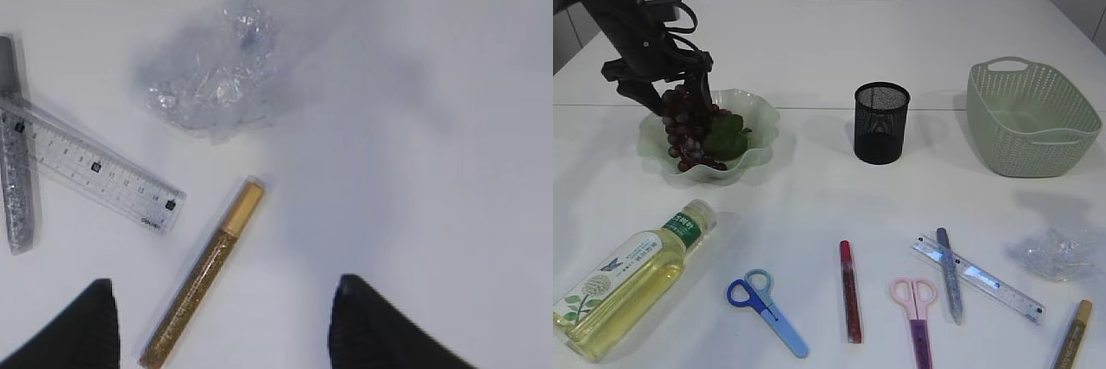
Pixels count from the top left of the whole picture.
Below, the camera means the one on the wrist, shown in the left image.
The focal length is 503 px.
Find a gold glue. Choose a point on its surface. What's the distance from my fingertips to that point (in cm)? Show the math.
Where the fingertips would meet: at (221, 290), depth ≈ 12.1 cm
Gold glue: at (200, 277), depth ≈ 29.7 cm
Forward = object depth - fingertip depth = 29.7 - 12.1 = 17.6 cm
Right of the fingertips ≈ -1.4 cm
Down from the fingertips ≈ 2.9 cm
Distance = √(forward² + right² + down²) = √(17.6² + (-1.4)² + 2.9²) = 17.9 cm
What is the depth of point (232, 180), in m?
0.303
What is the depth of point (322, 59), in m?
0.292
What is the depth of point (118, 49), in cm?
30.4
